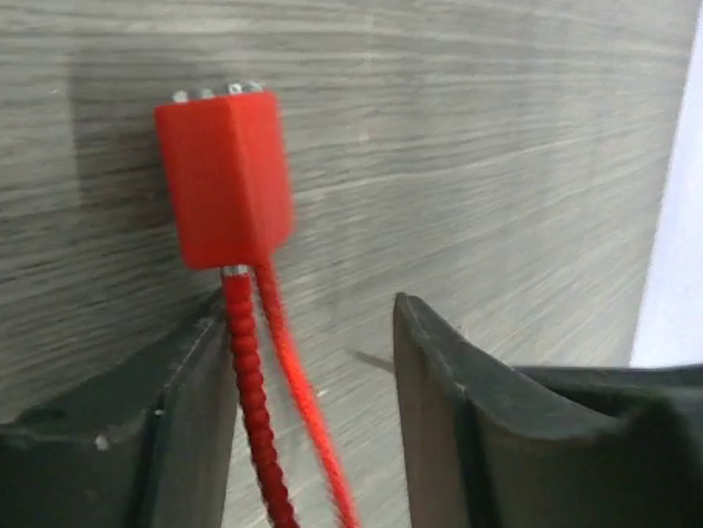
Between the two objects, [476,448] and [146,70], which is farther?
[146,70]

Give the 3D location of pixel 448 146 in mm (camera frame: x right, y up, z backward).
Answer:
(33, 40, -206)

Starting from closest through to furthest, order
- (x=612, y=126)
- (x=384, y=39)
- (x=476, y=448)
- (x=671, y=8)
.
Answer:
(x=476, y=448) < (x=384, y=39) < (x=612, y=126) < (x=671, y=8)

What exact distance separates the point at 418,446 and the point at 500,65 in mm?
160

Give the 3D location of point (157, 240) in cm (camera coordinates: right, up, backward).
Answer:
(-4.1, 0.5, -12.5)

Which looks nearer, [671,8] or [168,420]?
[168,420]

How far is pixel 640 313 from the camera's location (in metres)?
0.501

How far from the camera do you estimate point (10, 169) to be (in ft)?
0.324

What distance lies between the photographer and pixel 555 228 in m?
0.304

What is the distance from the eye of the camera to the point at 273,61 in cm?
13.7

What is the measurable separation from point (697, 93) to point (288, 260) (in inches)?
19.41

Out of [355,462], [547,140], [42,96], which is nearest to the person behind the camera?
[42,96]

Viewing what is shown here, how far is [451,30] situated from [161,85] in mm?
108

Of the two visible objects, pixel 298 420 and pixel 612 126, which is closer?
pixel 298 420

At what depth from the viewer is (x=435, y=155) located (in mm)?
202

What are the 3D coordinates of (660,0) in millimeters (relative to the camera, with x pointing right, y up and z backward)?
(178, 152, -348)

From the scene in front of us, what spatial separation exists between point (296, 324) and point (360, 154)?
5.1cm

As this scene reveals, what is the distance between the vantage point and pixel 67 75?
102 millimetres

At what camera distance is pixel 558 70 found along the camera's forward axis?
0.859 ft

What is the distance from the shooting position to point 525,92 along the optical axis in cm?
24.3

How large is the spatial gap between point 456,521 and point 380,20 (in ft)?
0.423

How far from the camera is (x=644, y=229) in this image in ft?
1.468

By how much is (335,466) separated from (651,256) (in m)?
0.379
